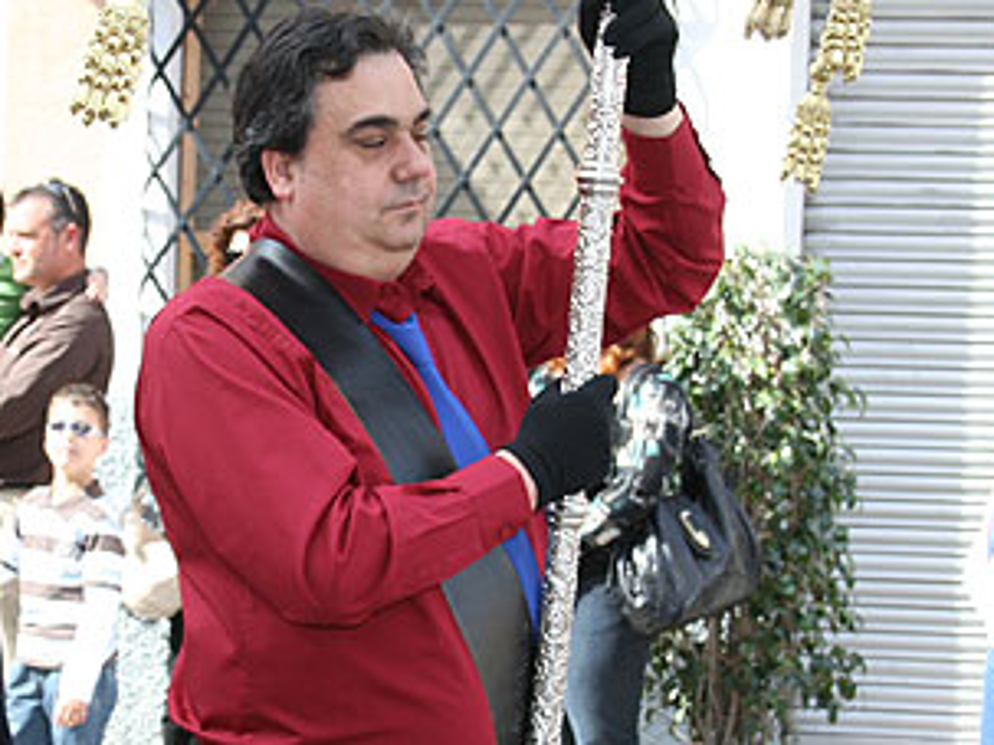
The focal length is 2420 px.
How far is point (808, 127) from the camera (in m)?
4.17
